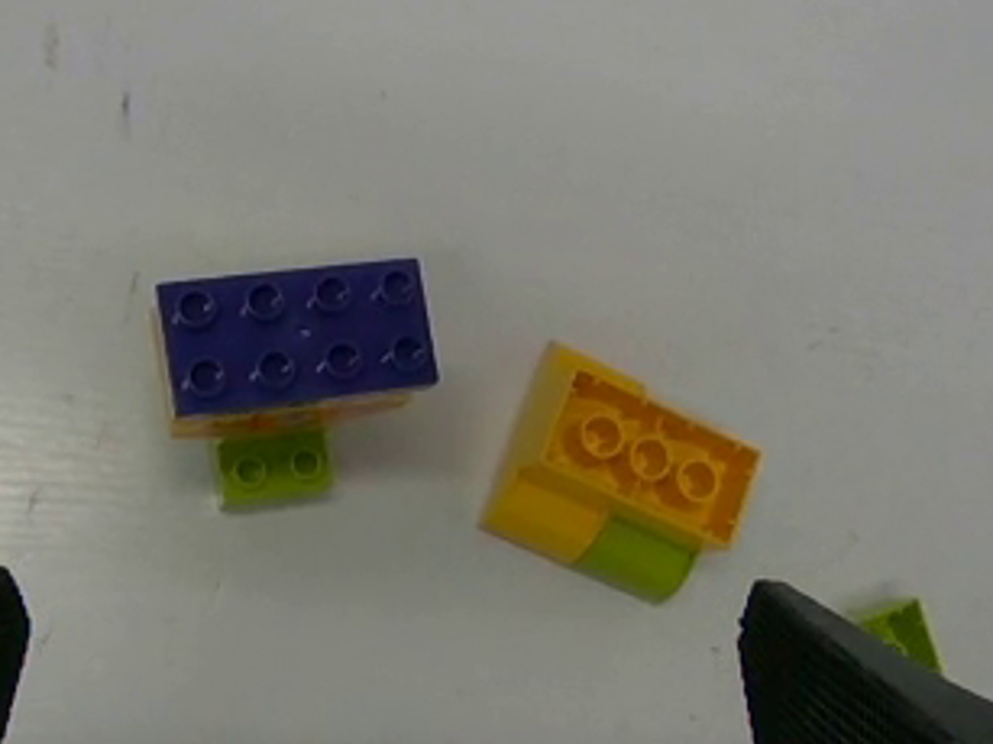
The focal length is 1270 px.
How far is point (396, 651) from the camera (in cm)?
37.7
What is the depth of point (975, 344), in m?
0.45
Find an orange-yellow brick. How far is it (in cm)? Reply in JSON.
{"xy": [625, 464], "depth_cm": 36.3}
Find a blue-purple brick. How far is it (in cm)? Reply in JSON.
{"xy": [299, 334], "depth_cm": 29.5}
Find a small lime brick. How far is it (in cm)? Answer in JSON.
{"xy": [276, 467], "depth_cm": 35.6}
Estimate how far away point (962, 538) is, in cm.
43.3
